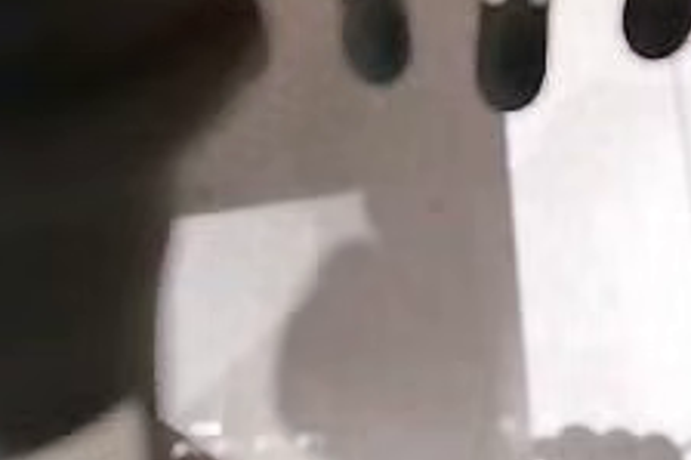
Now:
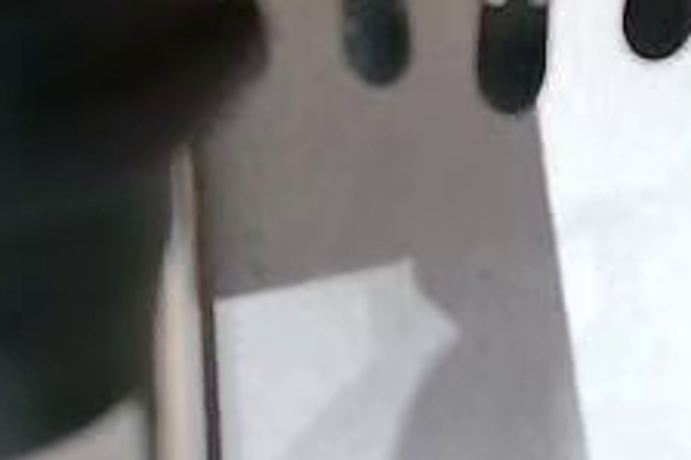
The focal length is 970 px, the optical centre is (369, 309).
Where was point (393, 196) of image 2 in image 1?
[346, 121]
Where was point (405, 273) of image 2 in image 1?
[355, 204]
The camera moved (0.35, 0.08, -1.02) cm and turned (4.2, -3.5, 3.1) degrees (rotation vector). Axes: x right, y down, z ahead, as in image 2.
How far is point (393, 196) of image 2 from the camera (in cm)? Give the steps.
Match in image 1: (346, 121)
Lens distortion: small
Without the rotation = (346, 121) rotated by (-4.2, 3.5, -3.1) degrees = (397, 194)
Disparity in x = 397 - 393 = 4 px, too small to triangulate
Estimated depth ≈ 70.5 cm
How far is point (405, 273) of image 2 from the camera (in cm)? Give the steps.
Match in image 1: (355, 204)
Lens distortion: small
Without the rotation = (355, 204) rotated by (-4.2, 3.5, -3.1) degrees = (410, 275)
Disparity in x = 410 - 405 = 5 px, too small to triangulate
Estimated depth ≈ 69.3 cm
